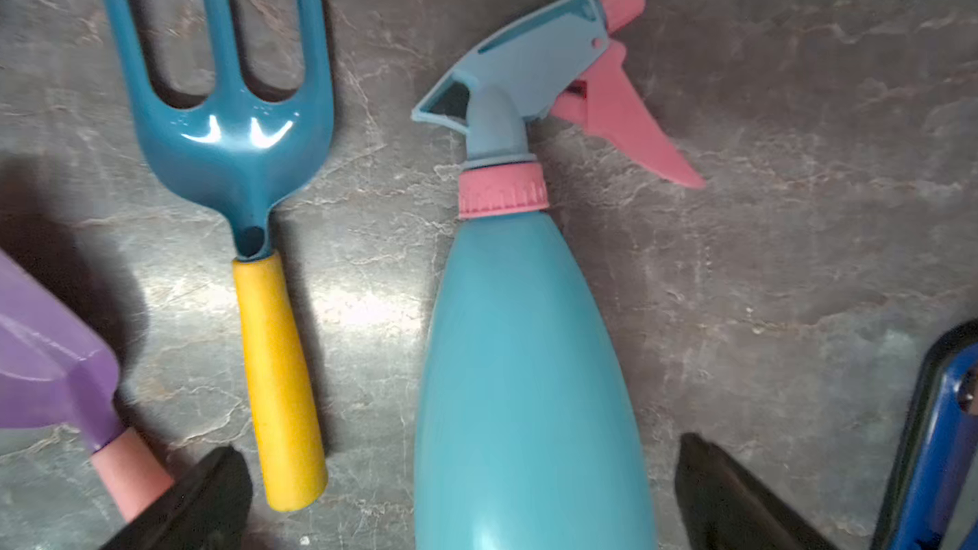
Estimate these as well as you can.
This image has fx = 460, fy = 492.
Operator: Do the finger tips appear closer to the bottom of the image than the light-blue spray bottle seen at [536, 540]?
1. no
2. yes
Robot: 1
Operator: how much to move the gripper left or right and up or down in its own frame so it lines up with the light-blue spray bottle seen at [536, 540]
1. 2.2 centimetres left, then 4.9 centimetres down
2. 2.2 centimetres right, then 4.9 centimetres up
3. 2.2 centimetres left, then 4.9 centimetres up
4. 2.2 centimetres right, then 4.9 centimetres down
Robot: 4
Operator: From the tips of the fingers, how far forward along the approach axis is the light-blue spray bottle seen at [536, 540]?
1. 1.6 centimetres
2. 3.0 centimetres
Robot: 1
